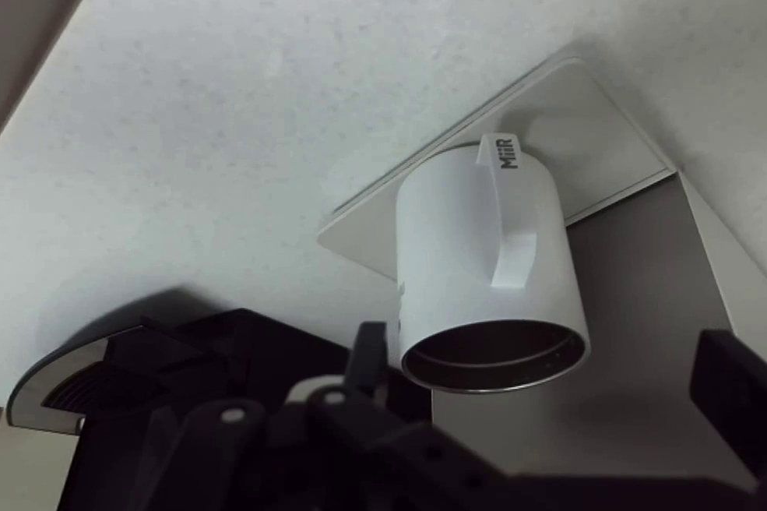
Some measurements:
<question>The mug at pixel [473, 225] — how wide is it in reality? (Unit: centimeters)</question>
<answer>7.9</answer>
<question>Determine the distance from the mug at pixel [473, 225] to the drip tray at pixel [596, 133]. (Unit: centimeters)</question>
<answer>8.5</answer>
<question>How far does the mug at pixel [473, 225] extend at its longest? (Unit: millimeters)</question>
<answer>121</answer>
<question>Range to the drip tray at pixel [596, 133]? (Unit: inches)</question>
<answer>10.8</answer>
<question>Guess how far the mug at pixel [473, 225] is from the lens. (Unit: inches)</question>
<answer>9.4</answer>
